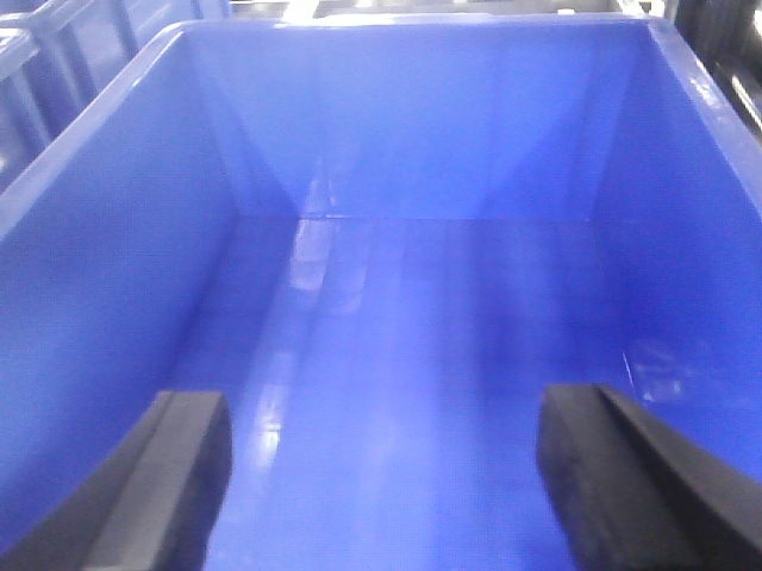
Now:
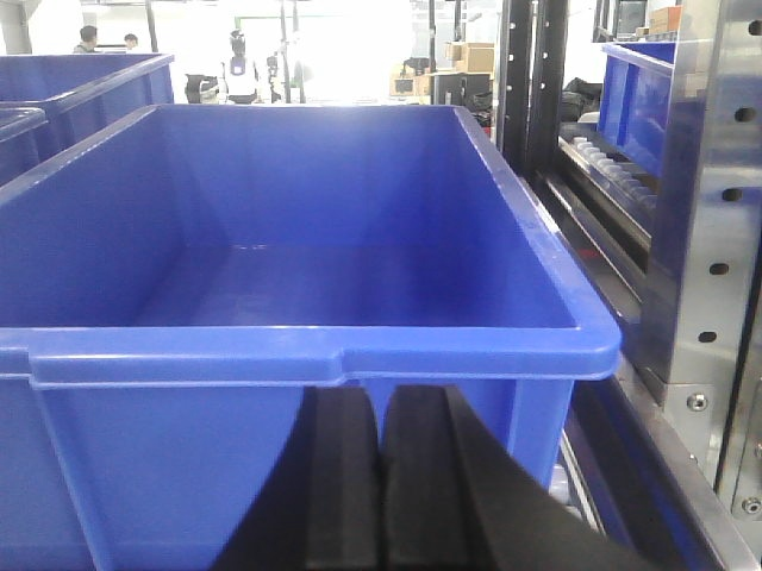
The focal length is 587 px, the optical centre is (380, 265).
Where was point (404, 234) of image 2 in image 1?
[539, 204]
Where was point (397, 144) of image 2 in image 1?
[543, 78]
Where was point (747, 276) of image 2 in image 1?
out of view
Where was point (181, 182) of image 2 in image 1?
[226, 134]
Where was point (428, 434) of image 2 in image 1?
on the gripper
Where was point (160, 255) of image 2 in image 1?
[204, 247]
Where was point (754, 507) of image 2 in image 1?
out of view
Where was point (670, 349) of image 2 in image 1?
out of view
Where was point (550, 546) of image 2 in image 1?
on the gripper
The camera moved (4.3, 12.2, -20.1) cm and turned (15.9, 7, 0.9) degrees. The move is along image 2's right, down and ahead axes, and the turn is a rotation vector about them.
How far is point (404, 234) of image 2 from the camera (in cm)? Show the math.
In image 1: (539, 204)
Lens distortion: small
Without the rotation = (539, 204) rotated by (-15.9, -7, -0.9) degrees = (465, 366)
Shift in y = 366 − 234 = 132 px
Pixels from centre = 366 − 265 = 101 px
Depth = (focal length × move down − pixels from centre × move ahead) / shift = (587 × 12.2 − 101 × (-20.1)) / 132 = (7161.4 − (-2030.1)) / 132 = 9191.5 / 132 = 69.6 cm
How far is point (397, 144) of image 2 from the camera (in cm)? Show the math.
In image 1: (543, 78)
Lens distortion: small
Without the rotation = (543, 78) rotated by (-15.9, -7, -0.9) degrees = (460, 248)
Shift in y = 248 − 144 = 104 px
Pixels from centre = 248 − 265 = -17 px
Depth = (focal length × move down − pixels from centre × move ahead) / shift = (587 × 12.2 − (-17) × (-20.1)) / 104 = (7161.4 − 341.7) / 104 = 6819.7 / 104 = 65.6 cm
